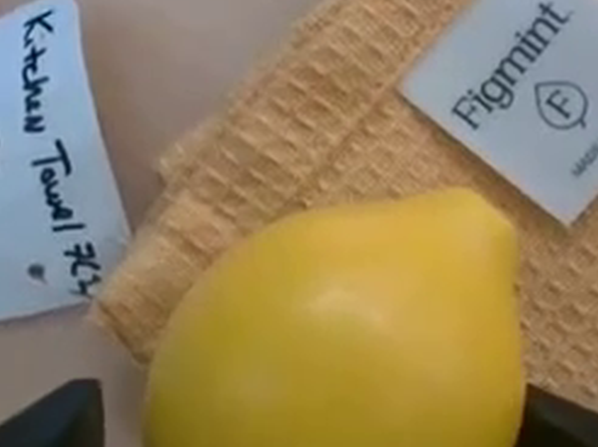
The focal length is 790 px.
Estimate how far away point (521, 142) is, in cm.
10.8
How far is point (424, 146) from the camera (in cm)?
11.0
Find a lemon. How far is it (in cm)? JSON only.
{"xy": [334, 392], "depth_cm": 8.4}
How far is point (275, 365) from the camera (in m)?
0.085
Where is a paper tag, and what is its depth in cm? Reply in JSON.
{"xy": [18, 161], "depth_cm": 12.4}
